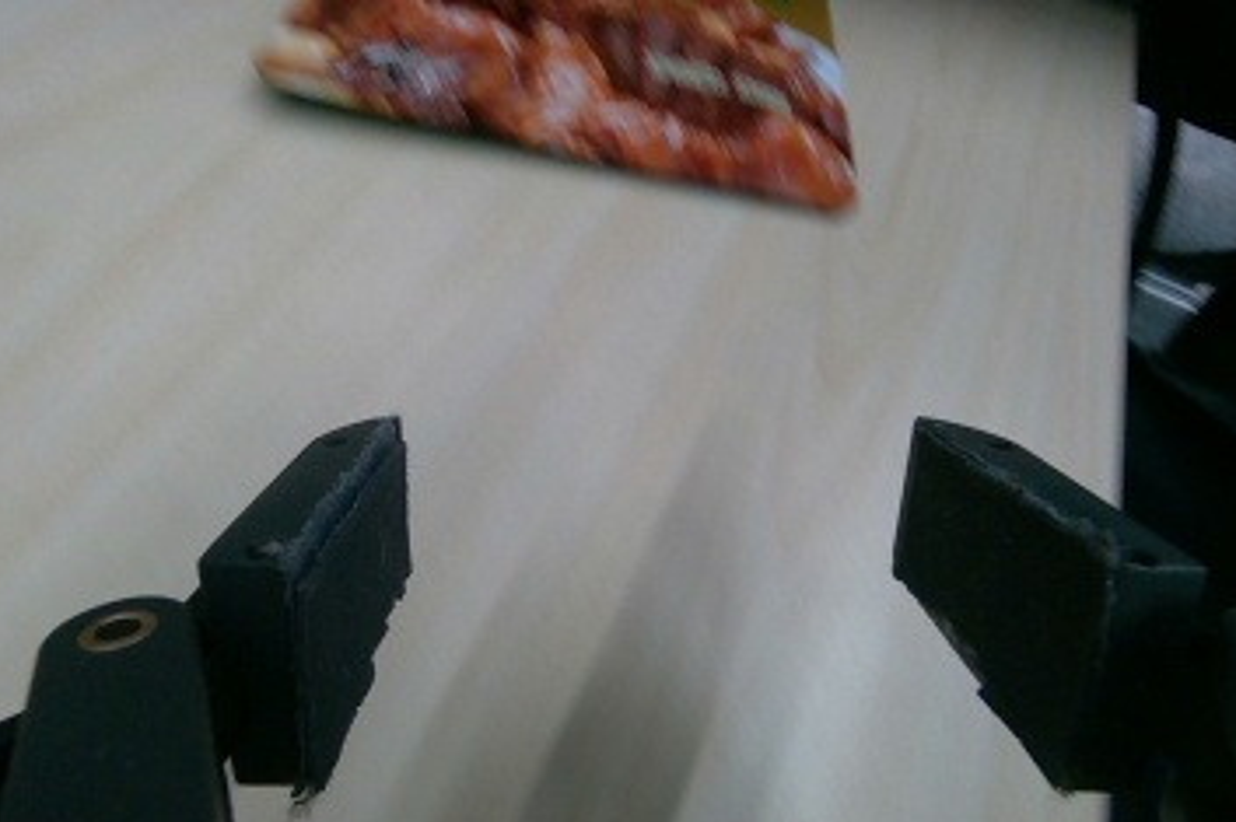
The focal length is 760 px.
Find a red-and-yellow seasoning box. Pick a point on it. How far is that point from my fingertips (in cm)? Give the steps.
Where the fingertips would meet: pixel (653, 470), depth ≈ 11.4 cm
Red-and-yellow seasoning box: pixel (674, 89), depth ≈ 20.6 cm
Ahead = object depth - fingertip depth = 20.6 - 11.4 = 9.2 cm
Right of the fingertips ≈ 1.4 cm
Down from the fingertips ≈ -9.8 cm
Distance = √(ahead² + right² + down²) = √(9.2² + 1.4² + (-9.8)²) = 13.5 cm
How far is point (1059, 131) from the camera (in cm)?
24.7
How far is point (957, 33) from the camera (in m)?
0.268
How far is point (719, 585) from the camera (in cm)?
14.7
